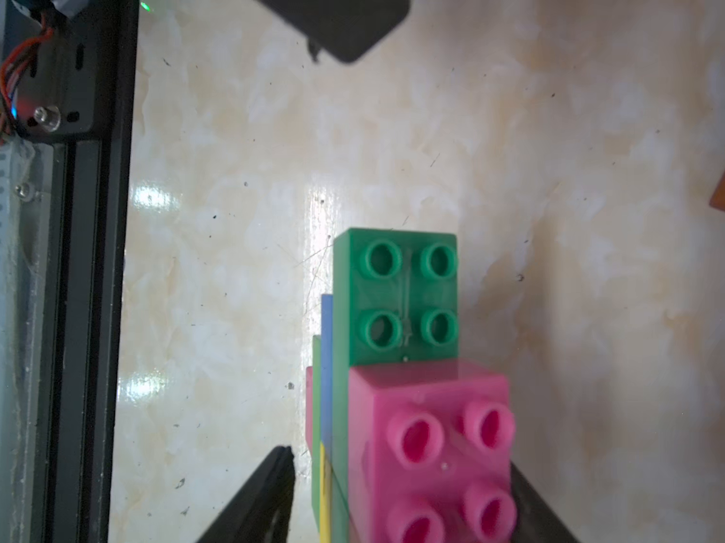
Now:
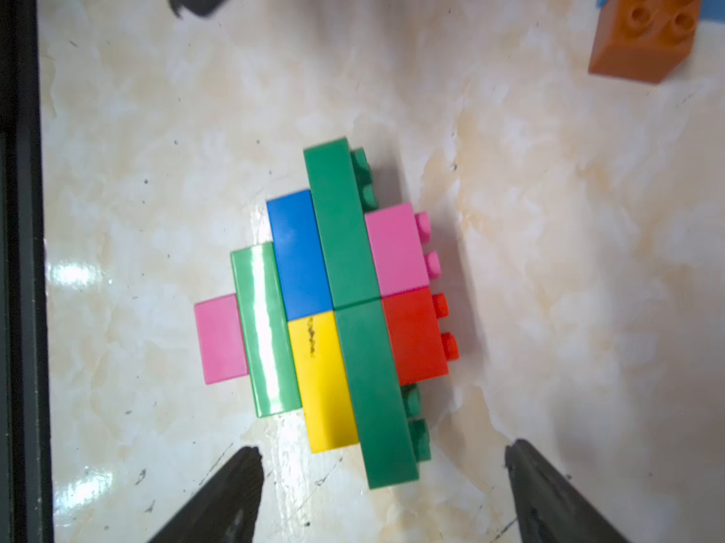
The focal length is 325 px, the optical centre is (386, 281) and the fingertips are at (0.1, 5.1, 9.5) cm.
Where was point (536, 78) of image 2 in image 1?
[641, 197]
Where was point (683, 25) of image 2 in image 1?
out of view
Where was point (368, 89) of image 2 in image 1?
[443, 169]
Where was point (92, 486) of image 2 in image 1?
[142, 476]
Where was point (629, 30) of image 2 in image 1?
out of view
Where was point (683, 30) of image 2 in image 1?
out of view
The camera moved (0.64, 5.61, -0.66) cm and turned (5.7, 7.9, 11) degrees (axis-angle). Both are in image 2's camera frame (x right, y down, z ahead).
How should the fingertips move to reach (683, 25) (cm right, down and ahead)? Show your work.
Match in image 1: out of view, so can't triangulate
Estimated depth ≈ 13.3 cm
Right of the camera ≈ 12.2 cm
Down from the camera ≈ -9.8 cm
Offset = (right, down, depth) − fingertips = (12.2, -9.8, 13.3) − (0.1, 5.1, 9.5) = (12.1, -14.9, 3.8) cm
Between the fingers? no
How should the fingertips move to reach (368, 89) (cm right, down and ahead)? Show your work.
Match in image 1: (443, 169)
Lens distortion: small
With the camera's turn undone = (443, 169) rotated by (-5.7, -7.9, -11) degrees = (378, 201)
Parallax in y = 201 − 89 = 112 px
Pixels from centre = 201 − 281 = -80 px
Depth = (focal length × move down − pixels from centre × move ahead) ÷ parallax = (325 × 5.61 − (-80) × (-0.66)) ÷ 112 = (1823.25 − 52.8) ÷ 112 = 1770.45 ÷ 112 = 15.8 cm
Right of the camera ≈ -0.9 cm
Down from the camera ≈ -8.7 cm
Offset = (right, down, depth) − fingertips = (-0.9, -8.7, 15.8) − (0.1, 5.1, 9.5) = (-1.0, -13.8, 6.3) cm
Between the fingers? no
